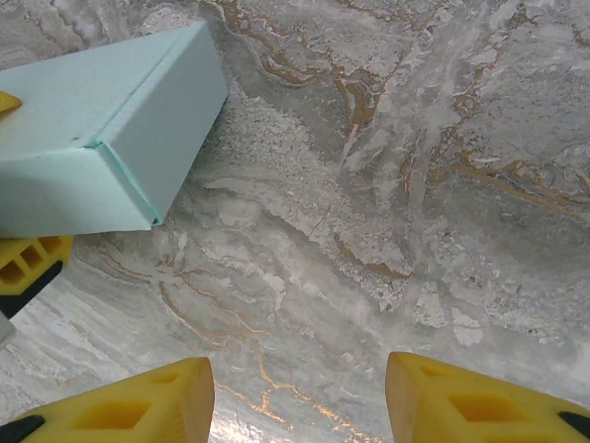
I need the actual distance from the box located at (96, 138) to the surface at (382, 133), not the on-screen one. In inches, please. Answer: 5.0
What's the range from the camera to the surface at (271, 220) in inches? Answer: 8.0
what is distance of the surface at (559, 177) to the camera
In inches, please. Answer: 6.5
